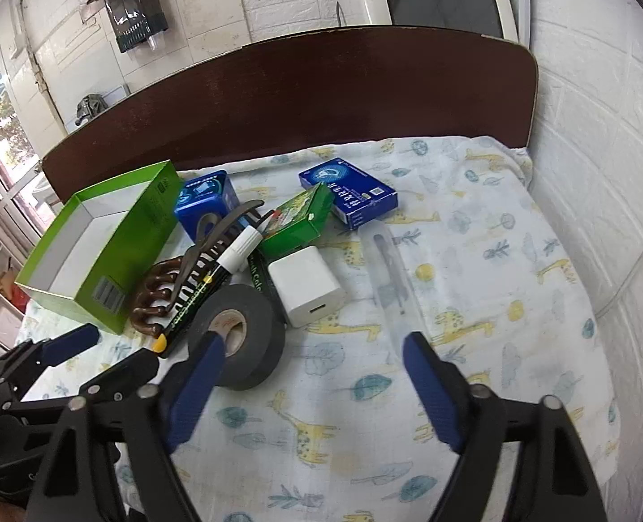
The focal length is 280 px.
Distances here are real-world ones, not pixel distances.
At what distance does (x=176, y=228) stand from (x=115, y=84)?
0.815m

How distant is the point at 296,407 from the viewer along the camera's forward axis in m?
0.156

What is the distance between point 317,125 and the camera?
0.951 ft

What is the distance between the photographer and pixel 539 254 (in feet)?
0.630

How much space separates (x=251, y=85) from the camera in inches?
9.98

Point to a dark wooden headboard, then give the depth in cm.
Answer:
(315, 91), 25.9 cm

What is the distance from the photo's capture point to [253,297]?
0.177 meters

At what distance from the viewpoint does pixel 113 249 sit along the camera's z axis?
206 millimetres

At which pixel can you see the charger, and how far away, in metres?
(306,285), 0.186 metres

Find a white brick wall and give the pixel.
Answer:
(607, 171)

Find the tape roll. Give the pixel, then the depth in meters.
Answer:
(237,332), 0.181 meters

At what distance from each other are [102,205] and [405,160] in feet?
1.539

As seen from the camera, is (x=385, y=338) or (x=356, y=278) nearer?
(x=385, y=338)

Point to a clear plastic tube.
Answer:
(389, 265)

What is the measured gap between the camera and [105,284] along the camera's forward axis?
195 mm

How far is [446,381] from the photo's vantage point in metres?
0.077

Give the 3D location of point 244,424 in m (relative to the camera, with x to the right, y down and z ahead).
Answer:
(-0.049, 0.106, 0.151)

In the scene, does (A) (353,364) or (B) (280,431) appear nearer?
(B) (280,431)

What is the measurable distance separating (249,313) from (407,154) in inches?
9.68

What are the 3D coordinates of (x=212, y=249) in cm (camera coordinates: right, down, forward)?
(-8.9, -0.9, 21.3)

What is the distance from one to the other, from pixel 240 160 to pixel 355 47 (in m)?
0.198

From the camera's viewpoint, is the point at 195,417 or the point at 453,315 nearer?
the point at 195,417
